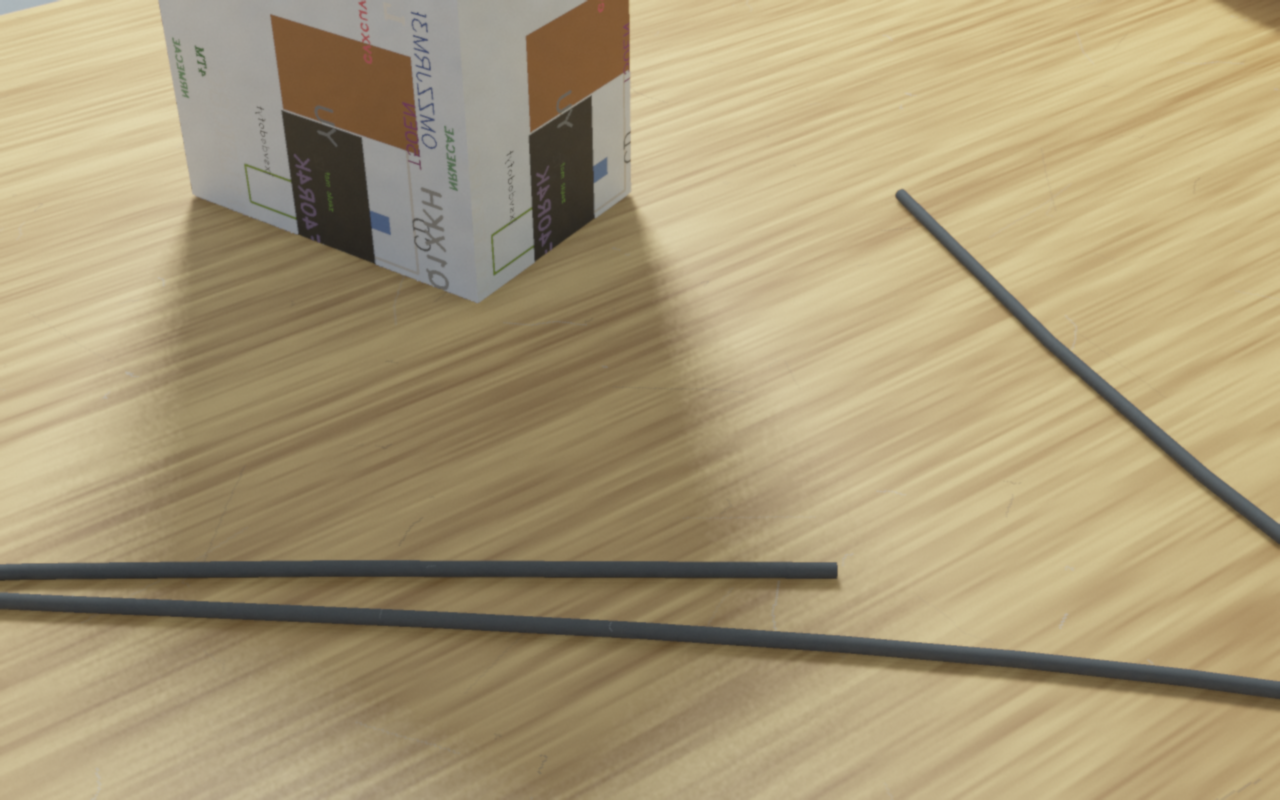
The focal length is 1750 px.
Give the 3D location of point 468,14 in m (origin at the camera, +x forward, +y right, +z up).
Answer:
(0.352, -0.034, 0.078)

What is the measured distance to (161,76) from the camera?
485 mm

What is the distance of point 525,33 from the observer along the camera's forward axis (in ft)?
1.21

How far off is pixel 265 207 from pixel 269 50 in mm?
43

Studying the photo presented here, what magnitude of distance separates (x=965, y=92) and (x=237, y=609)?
26.1 centimetres

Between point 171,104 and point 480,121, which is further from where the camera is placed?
point 171,104

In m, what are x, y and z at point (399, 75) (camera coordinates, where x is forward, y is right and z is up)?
(0.367, -0.050, 0.068)

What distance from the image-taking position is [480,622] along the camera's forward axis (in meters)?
0.30

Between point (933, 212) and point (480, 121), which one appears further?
point (933, 212)

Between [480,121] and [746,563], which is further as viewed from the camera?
[480,121]

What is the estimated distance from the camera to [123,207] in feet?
1.40

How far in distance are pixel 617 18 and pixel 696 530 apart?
0.13 m

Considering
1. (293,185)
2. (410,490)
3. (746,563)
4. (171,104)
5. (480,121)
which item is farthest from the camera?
(171,104)

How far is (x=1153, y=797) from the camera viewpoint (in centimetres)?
27.3

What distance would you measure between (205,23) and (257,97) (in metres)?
0.02

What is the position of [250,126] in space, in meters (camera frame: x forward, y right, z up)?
(0.403, -0.090, 0.063)

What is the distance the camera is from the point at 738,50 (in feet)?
1.63

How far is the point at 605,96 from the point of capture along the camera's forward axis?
1.328 ft

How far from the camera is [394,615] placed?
30.4 cm

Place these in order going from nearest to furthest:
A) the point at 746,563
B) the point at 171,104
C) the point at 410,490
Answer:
the point at 746,563 < the point at 410,490 < the point at 171,104

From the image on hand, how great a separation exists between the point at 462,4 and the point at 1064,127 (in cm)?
18.3

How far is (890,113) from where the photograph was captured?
46.5 cm

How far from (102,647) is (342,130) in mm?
135
